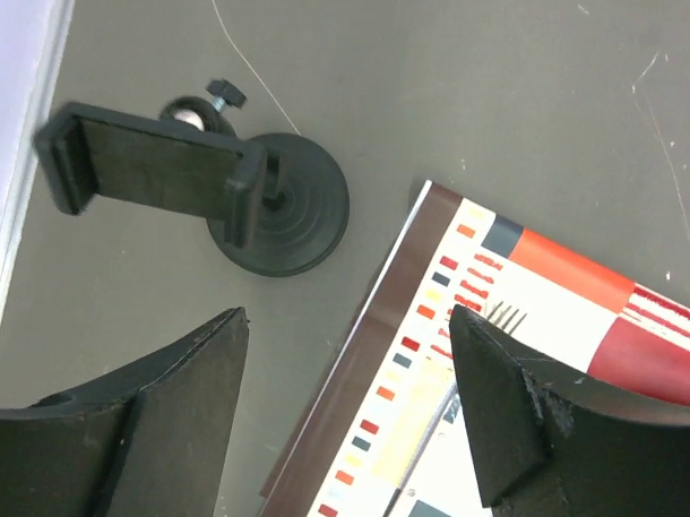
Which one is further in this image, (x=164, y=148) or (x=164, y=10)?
(x=164, y=10)

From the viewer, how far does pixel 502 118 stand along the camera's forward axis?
35.8 cm

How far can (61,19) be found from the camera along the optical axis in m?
0.376

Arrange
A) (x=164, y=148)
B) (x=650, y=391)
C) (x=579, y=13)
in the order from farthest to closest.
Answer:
(x=579, y=13) > (x=650, y=391) > (x=164, y=148)

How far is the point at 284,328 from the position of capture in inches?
13.54

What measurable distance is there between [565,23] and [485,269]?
0.218 m

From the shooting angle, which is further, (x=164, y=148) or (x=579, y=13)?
(x=579, y=13)

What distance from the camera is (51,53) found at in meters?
0.374

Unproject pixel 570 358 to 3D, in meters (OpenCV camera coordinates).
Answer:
(0.173, 0.076, 0.336)

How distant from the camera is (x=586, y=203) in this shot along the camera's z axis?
1.148ft

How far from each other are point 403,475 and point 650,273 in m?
0.249

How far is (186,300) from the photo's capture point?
347 mm

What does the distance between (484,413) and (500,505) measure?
0.021 m

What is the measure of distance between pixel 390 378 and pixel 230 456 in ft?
0.449

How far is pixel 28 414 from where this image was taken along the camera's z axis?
0.060 metres

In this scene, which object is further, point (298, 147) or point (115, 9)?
point (115, 9)

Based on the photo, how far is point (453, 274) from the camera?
1.128ft

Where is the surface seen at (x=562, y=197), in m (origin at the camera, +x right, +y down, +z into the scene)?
(0.173, -0.049, 0.351)

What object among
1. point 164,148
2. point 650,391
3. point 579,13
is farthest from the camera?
point 579,13

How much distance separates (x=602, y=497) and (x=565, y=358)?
1.007 feet

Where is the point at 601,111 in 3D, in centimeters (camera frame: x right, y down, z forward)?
(20.8, -12.0, 35.7)

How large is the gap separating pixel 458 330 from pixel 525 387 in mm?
52

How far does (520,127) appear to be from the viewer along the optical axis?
1.170ft
